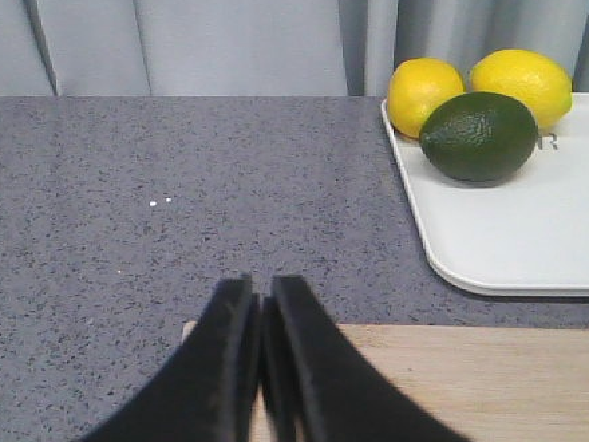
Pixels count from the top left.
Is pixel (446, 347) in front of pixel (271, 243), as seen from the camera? Yes
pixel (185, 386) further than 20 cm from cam No
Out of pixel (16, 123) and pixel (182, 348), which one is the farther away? Pixel (16, 123)
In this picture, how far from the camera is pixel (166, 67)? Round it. 62 cm
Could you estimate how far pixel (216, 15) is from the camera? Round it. 58 cm
